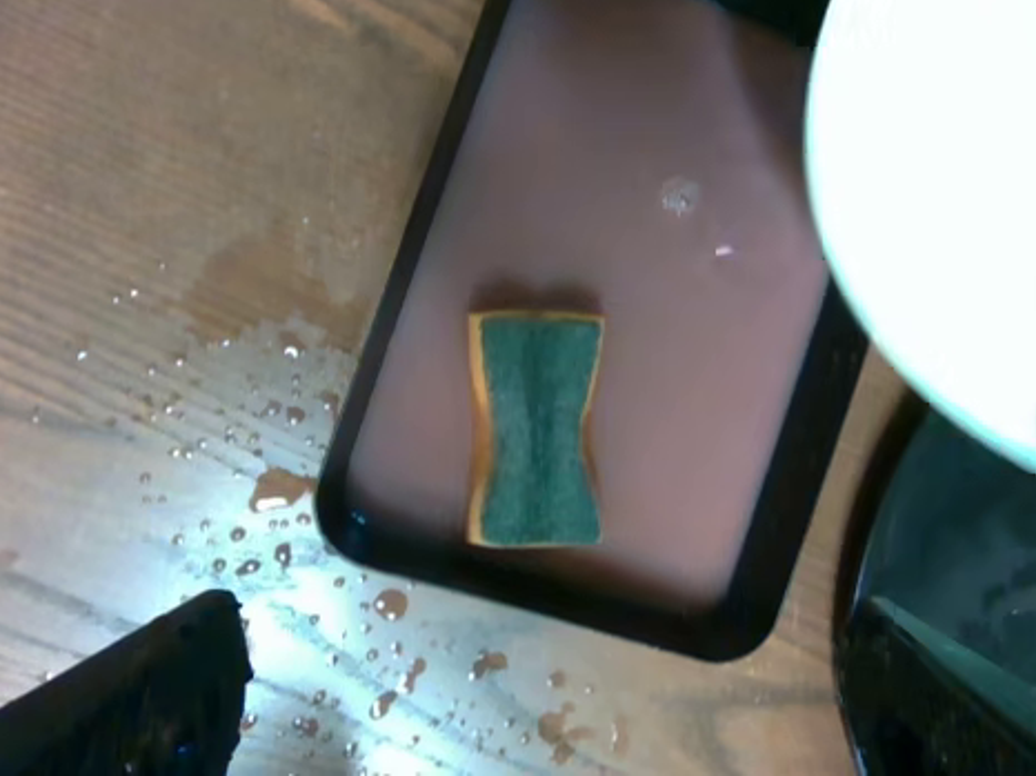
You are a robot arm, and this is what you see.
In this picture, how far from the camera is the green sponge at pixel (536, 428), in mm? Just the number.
280
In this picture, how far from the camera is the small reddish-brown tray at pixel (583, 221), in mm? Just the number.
304
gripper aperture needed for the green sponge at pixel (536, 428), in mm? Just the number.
45
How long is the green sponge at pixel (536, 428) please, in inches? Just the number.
3.6
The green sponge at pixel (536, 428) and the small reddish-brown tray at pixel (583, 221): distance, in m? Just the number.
0.091
